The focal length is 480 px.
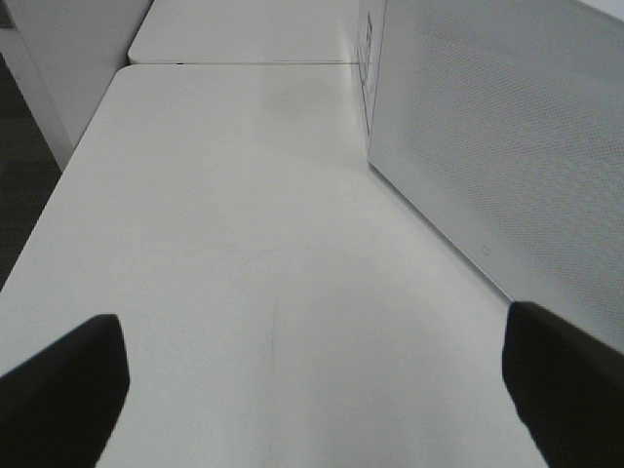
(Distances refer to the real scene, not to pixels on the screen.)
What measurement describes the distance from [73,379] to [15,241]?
166.8 cm

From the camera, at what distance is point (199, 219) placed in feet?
1.64

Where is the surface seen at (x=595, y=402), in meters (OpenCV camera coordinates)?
(0.051, 0.034, 0.086)

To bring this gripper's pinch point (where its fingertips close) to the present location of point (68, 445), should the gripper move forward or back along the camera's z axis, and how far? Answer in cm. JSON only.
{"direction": "back", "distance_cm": 2.6}

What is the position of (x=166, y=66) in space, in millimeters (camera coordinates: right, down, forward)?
(-211, -214, 708)

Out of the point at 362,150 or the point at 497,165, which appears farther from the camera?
the point at 362,150

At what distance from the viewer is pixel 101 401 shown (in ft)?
0.35

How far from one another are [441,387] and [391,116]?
24.8 cm

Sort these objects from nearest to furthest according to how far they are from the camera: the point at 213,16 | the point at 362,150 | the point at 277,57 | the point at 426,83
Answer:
1. the point at 426,83
2. the point at 362,150
3. the point at 277,57
4. the point at 213,16

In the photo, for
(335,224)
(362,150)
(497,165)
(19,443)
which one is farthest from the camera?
(362,150)

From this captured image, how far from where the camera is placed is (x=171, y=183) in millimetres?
538

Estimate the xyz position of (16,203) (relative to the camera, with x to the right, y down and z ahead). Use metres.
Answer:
(-0.991, -0.032, 1.638)

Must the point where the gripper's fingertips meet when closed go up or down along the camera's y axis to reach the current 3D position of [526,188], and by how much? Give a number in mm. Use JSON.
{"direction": "up", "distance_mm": 49}

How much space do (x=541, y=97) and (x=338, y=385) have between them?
25.3cm

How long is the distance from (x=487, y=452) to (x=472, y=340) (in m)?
0.09

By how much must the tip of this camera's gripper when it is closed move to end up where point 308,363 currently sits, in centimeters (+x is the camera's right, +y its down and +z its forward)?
(-0.1, 9.0, 26.9)

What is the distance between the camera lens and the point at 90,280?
0.45 meters

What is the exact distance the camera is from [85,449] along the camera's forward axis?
0.10m

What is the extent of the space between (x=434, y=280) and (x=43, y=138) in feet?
1.57

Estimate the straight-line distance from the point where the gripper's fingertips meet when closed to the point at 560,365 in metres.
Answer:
0.06

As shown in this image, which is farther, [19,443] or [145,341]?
[145,341]

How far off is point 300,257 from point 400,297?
0.331 feet

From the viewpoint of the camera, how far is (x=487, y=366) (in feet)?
1.27

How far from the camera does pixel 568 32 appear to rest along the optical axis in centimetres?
27.8

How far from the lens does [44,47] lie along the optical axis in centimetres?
52.2

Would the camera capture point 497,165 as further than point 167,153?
No

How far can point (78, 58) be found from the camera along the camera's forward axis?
594mm
